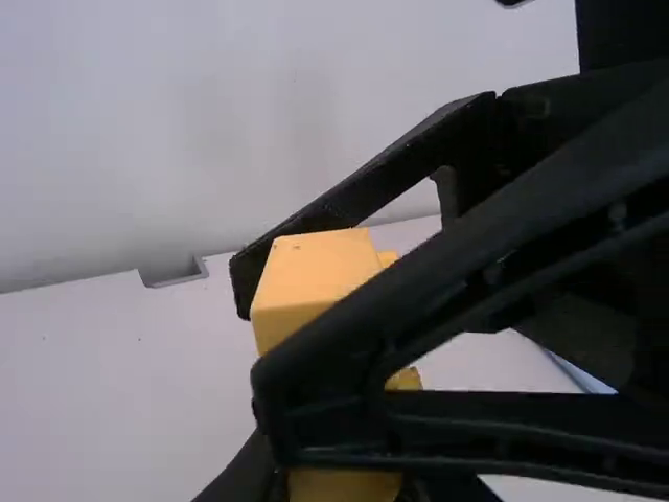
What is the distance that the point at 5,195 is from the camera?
33.3 cm

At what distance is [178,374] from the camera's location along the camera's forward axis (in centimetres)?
34.9

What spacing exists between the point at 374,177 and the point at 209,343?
1.082 feet

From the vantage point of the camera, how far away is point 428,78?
0.512 meters

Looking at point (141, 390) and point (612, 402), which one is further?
point (141, 390)

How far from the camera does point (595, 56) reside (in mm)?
105

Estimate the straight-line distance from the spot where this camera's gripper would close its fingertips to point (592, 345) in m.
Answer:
0.060

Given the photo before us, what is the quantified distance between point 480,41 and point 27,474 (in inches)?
24.41

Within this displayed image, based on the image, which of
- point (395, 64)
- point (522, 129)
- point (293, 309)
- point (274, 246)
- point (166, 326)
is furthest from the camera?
point (395, 64)

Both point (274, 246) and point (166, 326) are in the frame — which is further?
point (166, 326)

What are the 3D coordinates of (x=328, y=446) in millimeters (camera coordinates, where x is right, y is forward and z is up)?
(-2, 54, -25)

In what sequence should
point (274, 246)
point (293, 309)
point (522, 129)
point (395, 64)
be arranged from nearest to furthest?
1. point (293, 309)
2. point (274, 246)
3. point (522, 129)
4. point (395, 64)

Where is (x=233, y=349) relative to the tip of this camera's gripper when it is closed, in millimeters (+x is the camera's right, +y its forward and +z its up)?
(-104, 290, -55)

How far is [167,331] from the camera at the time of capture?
1.244 ft

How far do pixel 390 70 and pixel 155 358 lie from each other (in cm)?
39.2

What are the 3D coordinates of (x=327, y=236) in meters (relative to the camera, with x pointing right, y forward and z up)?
(-0.003, 0.082, 0.004)

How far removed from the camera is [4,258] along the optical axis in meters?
0.365

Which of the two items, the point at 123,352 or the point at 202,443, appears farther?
the point at 123,352

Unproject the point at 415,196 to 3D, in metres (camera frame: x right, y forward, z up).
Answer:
(0.117, 0.665, 0.096)

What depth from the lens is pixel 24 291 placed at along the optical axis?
0.367 meters

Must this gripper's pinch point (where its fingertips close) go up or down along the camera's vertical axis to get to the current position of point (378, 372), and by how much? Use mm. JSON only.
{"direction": "up", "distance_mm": 20}

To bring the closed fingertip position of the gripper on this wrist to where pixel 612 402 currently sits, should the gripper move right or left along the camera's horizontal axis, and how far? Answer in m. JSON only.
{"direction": "right", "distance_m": 0.044}

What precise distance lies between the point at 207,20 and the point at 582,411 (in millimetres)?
375

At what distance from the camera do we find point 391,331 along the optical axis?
0.049m

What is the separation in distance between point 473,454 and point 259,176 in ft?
1.445

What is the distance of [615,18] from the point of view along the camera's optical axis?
10.0 cm

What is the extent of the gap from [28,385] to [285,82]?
342mm
